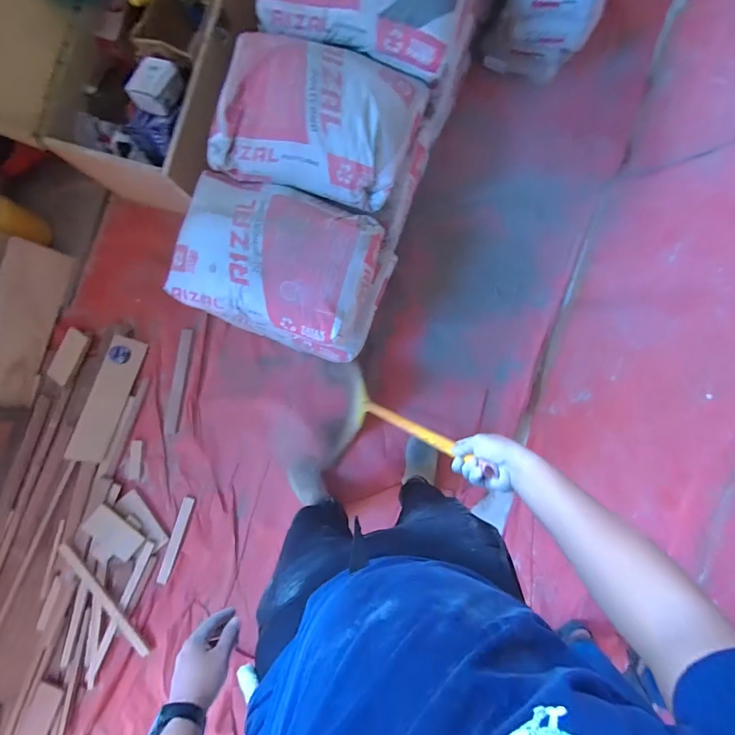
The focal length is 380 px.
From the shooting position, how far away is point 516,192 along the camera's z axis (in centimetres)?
136.8

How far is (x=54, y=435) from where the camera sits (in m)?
1.419

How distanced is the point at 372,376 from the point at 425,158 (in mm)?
801

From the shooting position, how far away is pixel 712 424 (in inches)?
50.02

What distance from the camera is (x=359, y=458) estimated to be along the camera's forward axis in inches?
53.94

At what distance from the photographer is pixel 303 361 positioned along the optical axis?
1.400 m

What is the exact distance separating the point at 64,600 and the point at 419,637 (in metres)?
1.765

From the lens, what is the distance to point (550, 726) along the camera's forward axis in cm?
21.4

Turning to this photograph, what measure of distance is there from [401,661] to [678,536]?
152.0 cm

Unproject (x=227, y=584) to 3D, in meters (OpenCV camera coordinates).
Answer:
(-0.526, 0.816, 1.424)

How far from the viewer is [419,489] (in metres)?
1.208

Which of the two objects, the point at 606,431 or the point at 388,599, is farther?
the point at 606,431

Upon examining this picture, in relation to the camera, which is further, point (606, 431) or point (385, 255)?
point (606, 431)

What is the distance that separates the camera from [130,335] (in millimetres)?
1445

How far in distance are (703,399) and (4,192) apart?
2.491m

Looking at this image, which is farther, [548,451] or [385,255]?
[548,451]

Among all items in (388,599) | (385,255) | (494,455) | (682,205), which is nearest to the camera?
(388,599)

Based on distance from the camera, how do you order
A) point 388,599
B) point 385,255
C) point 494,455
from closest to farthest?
point 388,599 < point 494,455 < point 385,255

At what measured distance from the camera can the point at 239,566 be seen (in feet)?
4.658

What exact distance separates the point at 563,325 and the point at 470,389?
0.410m

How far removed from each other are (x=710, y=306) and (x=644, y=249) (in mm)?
282

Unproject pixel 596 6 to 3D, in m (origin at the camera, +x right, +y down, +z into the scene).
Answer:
(0.649, -1.025, 1.076)

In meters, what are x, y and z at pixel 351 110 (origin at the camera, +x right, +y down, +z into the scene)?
(-0.039, -0.647, 0.956)
